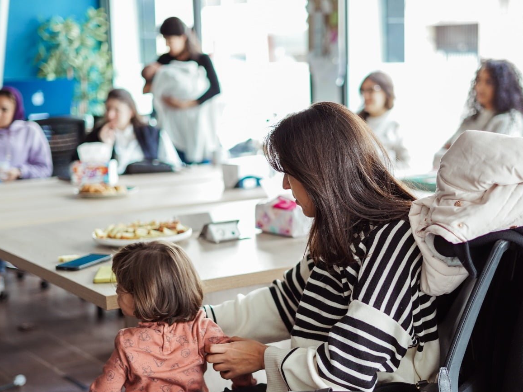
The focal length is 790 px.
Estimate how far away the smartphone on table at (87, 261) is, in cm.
208.2
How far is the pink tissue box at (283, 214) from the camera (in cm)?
245.5
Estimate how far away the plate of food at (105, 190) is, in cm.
327.7
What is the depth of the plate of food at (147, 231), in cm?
232.2
